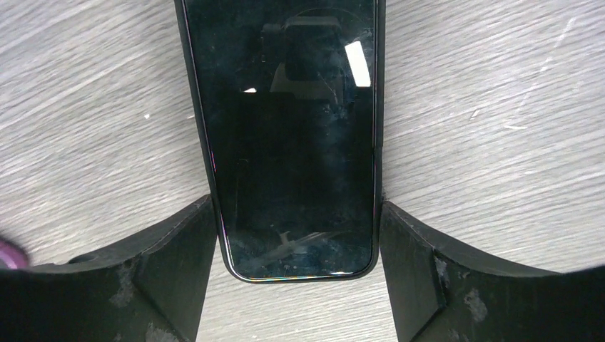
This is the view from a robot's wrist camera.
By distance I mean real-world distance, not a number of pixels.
distance from the spot at pixel (225, 41) to the spot at pixel (491, 229) is roughly 15.1 cm
Comparing the spot at pixel (551, 58) and the spot at pixel (469, 212), the smaller distance from the camera belongs to the spot at pixel (551, 58).
From where the picture was taken, the spot at pixel (230, 164) is about 13.1 cm away.
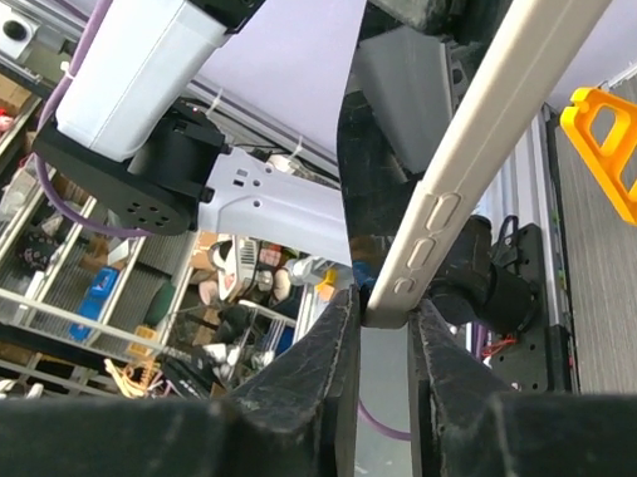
distance from the spot at pixel (293, 290) to the spot at pixel (258, 304) is roughly 20.1 cm
Comparing the spot at pixel (258, 304) and the spot at pixel (93, 343), the smaller distance from the camera belongs to the spot at pixel (258, 304).
From where the picture was taken, the spot at pixel (48, 296) is about 375.8 cm away.
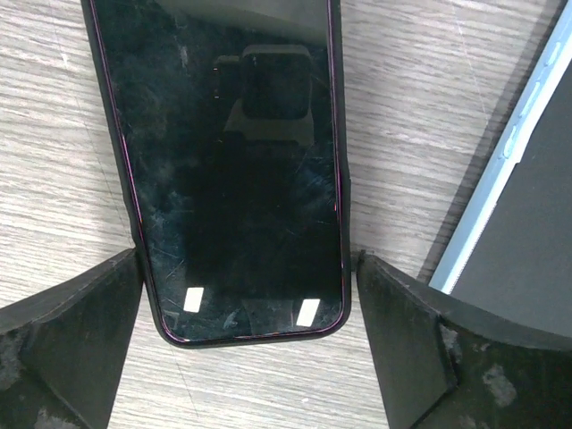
distance from the spot at pixel (386, 271) to the spot at pixel (276, 105) is roughly 6.1 cm
Comparing the spot at pixel (343, 155) and the spot at pixel (243, 375), the smaller distance from the camera belongs to the spot at pixel (343, 155).
From where the picture was taken, the spot at pixel (386, 271) is about 11.9 cm away.
